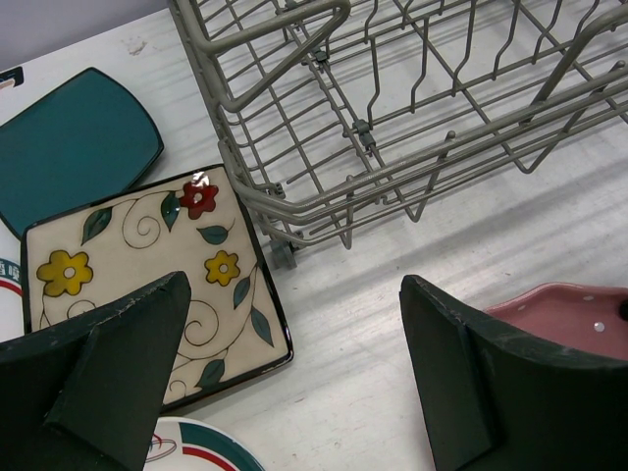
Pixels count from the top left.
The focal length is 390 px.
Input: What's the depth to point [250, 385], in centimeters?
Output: 32.2 cm
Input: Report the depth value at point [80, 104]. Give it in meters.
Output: 0.438 m
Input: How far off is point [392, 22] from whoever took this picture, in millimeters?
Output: 451 mm
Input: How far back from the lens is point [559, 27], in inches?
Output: 16.7 in
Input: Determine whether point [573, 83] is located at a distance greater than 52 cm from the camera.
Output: No
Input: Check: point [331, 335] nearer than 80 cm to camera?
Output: Yes
